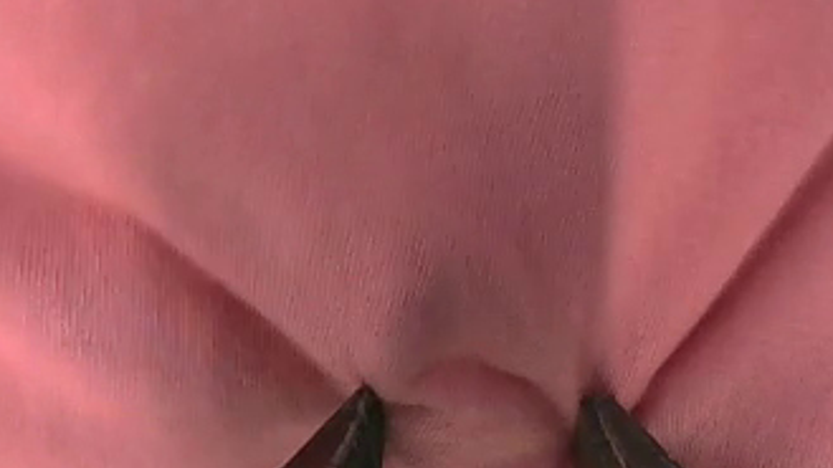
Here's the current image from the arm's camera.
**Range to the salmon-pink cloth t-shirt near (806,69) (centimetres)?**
13.1

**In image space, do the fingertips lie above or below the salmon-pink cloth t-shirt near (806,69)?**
below

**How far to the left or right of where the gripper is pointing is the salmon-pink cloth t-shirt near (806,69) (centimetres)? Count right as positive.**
+4.3

